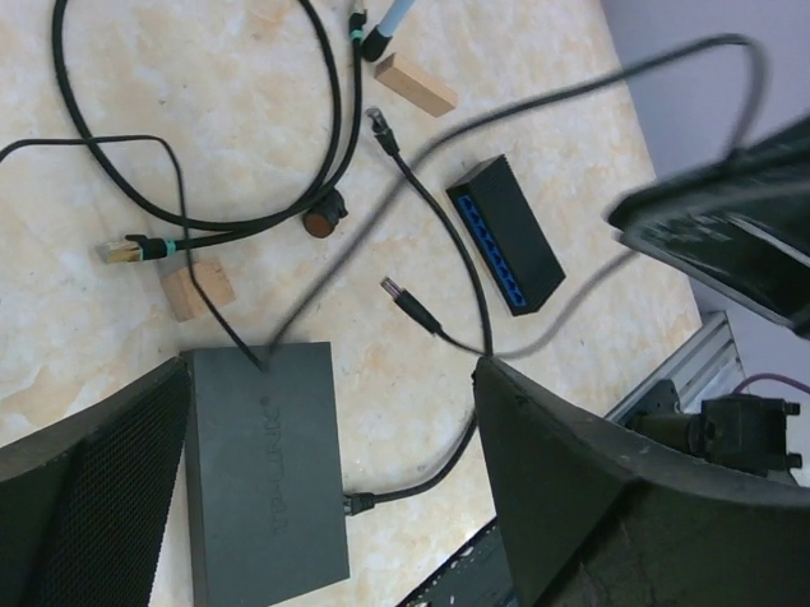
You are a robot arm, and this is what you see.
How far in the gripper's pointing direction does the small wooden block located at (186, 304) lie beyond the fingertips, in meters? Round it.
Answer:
0.13 meters.
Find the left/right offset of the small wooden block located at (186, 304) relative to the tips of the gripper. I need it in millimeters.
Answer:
Left by 87 millimeters.
